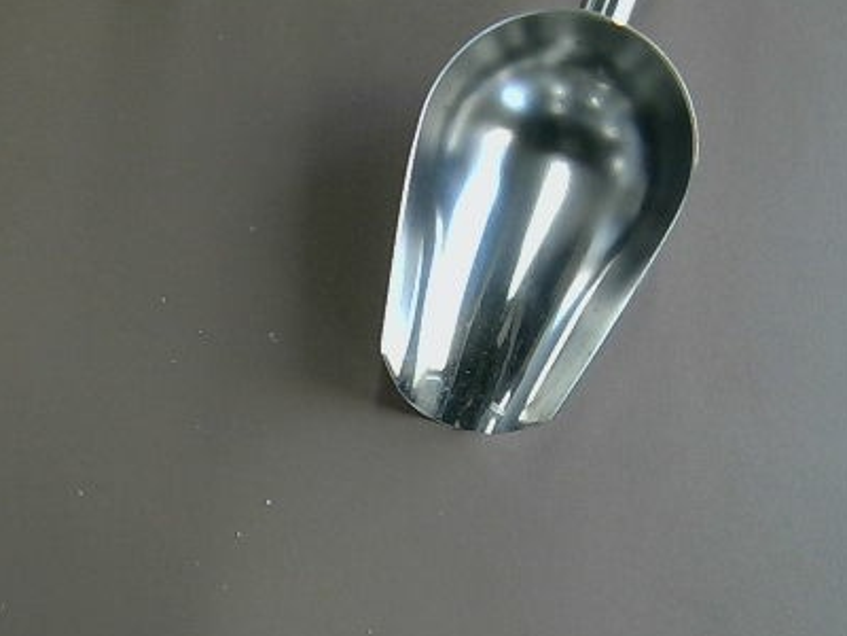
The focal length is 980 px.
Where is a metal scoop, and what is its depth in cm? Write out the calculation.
Location: (551, 162)
Edges: (413, 148), (668, 227)
Size in pixels = √((668 - 413)² + (227 - 148)²) = 267 px
True size ≈ 9.4 cm
Depth = focal length × true size / size in pixels = 980 × 9.4 / 267 = 34.5 cm
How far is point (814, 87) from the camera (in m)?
0.385
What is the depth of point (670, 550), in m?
0.369
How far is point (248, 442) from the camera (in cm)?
37.0
